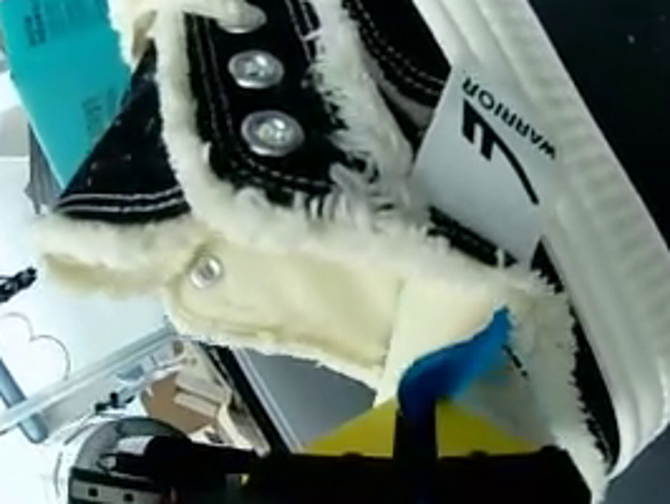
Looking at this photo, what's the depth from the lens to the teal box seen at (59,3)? 0.350 m
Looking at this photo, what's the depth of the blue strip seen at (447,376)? 0.101 m
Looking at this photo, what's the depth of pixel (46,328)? 2.586 m
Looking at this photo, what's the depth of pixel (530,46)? 0.113 m
